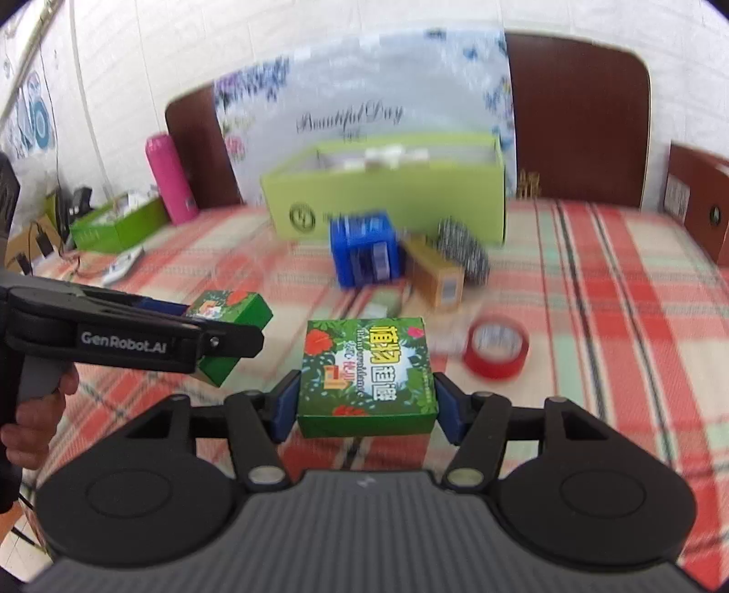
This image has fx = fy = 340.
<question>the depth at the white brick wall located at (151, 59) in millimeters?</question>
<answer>494 millimeters</answer>
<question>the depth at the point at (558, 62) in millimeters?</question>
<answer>315 millimeters</answer>
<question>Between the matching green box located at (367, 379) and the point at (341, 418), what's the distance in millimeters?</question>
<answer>19 millimeters</answer>
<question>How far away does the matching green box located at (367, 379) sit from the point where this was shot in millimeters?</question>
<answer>127 millimeters</answer>
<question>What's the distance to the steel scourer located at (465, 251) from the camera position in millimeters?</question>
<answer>293 millimeters</answer>
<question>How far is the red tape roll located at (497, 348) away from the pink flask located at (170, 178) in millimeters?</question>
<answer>654 millimeters</answer>
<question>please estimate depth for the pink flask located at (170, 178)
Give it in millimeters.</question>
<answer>571 millimeters</answer>
